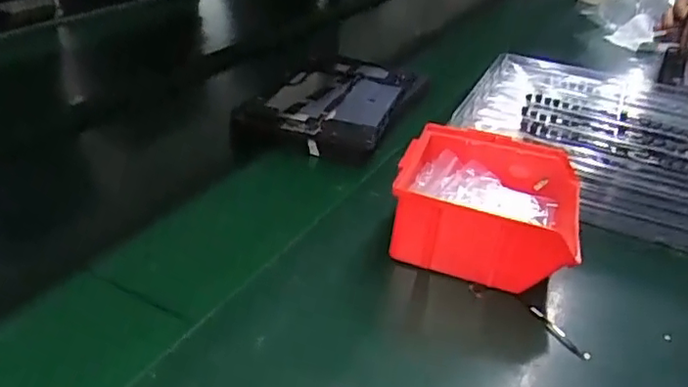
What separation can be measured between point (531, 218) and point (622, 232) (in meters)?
0.09

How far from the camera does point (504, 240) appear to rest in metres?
0.41

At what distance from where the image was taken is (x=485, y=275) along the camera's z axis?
437 millimetres

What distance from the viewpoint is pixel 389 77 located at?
0.74 m

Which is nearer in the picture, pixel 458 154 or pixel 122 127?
pixel 458 154

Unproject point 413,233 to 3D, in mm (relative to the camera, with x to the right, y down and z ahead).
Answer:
(51, 29, 440)

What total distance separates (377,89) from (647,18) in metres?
0.57

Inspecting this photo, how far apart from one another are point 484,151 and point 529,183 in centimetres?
4.7

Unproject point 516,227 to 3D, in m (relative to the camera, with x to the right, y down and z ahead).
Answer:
(0.115, 0.023, 0.404)

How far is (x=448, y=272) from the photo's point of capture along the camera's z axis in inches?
17.63

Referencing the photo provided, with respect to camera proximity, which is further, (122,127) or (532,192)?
(122,127)

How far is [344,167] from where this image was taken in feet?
2.00

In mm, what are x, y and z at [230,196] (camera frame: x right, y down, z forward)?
(-133, 4, 688)

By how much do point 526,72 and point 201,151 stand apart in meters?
0.53

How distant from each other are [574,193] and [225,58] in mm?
507

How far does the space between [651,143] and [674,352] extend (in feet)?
0.68

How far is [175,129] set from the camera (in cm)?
92.4

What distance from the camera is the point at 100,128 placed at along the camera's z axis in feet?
3.06

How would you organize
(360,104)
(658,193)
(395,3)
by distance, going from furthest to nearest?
(395,3) → (360,104) → (658,193)

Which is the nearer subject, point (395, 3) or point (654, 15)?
point (654, 15)

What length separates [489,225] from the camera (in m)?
0.41

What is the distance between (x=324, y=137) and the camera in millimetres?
596

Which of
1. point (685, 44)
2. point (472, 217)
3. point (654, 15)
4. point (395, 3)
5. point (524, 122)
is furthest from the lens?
point (395, 3)
